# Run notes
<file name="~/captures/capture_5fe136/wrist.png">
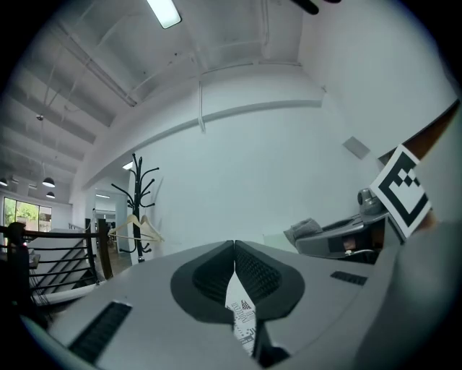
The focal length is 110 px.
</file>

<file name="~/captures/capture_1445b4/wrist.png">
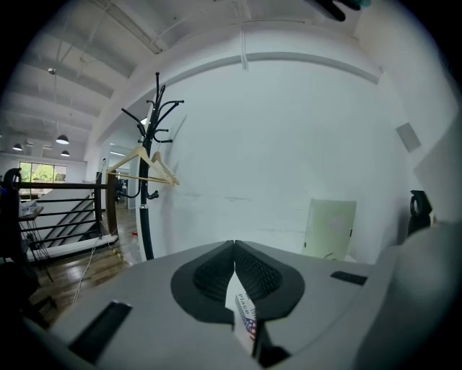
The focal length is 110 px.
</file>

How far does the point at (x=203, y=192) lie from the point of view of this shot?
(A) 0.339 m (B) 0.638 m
B
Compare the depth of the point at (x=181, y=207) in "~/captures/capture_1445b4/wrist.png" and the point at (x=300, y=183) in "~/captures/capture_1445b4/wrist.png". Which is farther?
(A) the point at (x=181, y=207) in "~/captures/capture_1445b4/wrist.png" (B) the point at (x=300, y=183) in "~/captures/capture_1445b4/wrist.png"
A
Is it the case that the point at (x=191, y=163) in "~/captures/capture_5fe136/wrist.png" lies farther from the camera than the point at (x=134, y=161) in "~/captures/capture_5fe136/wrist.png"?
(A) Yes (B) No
A
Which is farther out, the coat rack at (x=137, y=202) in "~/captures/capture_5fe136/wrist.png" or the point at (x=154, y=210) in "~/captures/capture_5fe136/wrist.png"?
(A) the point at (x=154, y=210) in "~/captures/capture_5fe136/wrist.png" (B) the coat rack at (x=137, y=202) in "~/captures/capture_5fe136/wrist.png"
A
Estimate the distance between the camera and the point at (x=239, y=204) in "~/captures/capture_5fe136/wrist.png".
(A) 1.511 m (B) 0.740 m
B
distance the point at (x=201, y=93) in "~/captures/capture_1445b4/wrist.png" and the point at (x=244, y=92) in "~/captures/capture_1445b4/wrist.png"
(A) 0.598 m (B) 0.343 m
B
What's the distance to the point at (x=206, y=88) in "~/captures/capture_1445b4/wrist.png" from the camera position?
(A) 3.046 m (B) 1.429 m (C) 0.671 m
C
